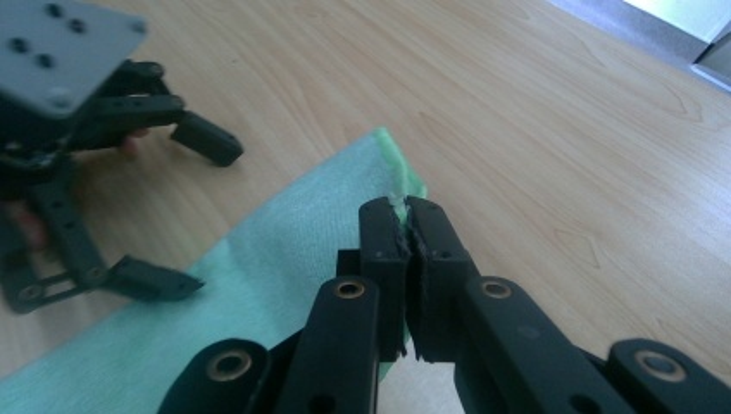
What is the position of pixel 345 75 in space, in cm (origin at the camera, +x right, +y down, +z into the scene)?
(-1.6, -10.7, 30.6)

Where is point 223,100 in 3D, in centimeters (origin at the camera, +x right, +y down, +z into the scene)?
(-10.8, -8.1, 28.6)

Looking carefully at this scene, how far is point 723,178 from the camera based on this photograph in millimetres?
256

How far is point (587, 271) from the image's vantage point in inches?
8.56

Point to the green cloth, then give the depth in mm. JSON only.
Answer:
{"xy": [285, 259], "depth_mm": 210}

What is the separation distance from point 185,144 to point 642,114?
1.098 feet

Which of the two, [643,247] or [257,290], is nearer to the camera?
[257,290]

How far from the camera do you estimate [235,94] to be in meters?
0.29

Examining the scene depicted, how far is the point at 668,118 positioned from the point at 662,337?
180 millimetres

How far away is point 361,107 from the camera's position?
0.29 metres

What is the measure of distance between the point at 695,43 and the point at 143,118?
72.53 inches

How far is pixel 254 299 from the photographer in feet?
0.66

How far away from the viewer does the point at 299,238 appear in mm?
213

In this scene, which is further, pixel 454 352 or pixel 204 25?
pixel 204 25

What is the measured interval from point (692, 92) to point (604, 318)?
229mm

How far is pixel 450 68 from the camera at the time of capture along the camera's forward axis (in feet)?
1.03

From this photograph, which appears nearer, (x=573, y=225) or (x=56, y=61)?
(x=56, y=61)

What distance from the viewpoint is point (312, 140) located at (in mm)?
267
